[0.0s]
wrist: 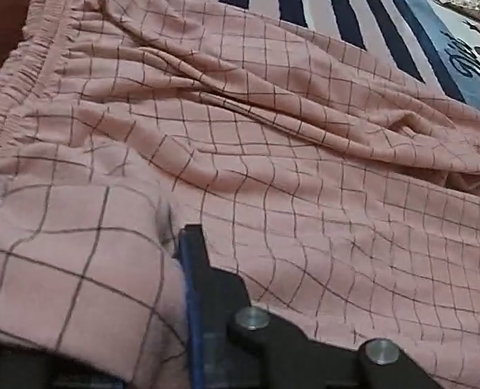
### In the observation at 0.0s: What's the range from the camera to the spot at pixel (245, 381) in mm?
70 mm

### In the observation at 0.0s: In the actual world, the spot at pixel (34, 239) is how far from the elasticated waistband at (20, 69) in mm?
173 mm

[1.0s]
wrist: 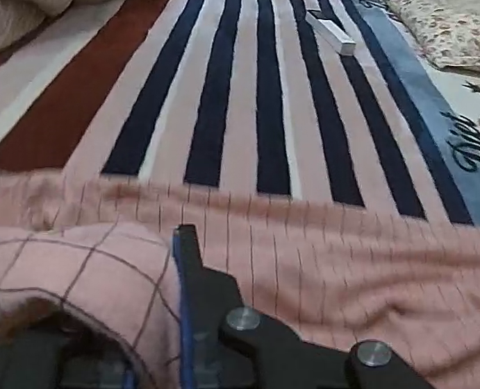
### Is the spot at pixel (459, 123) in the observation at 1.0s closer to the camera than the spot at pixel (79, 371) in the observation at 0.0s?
no

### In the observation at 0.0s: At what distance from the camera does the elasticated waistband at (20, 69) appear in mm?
206 mm

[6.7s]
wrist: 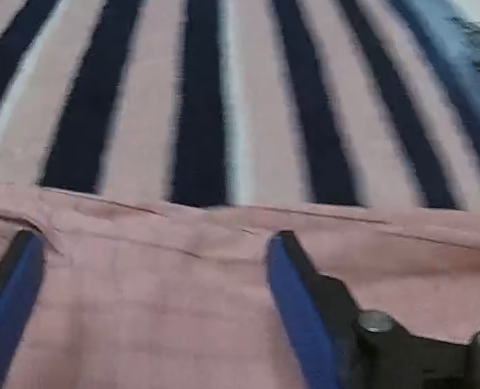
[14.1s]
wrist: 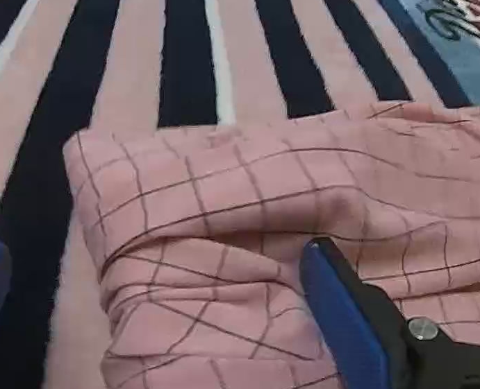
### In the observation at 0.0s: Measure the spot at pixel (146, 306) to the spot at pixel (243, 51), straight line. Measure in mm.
243 mm

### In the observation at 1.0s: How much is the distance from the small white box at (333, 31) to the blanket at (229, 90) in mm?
300 mm

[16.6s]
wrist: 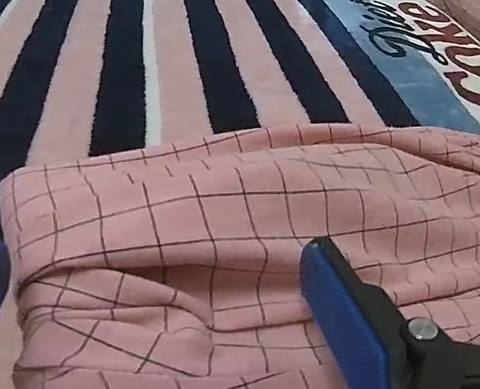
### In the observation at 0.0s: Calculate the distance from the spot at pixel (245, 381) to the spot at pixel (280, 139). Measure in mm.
199 mm

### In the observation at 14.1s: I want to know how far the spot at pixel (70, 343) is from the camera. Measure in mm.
136 mm

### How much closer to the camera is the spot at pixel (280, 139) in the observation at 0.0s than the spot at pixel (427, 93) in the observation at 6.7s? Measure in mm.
42 mm

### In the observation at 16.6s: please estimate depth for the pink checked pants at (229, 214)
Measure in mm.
145 mm

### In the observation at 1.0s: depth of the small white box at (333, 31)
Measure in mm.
705 mm

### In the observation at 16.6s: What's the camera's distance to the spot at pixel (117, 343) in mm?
112 mm

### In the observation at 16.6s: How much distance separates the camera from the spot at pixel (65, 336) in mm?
109 mm

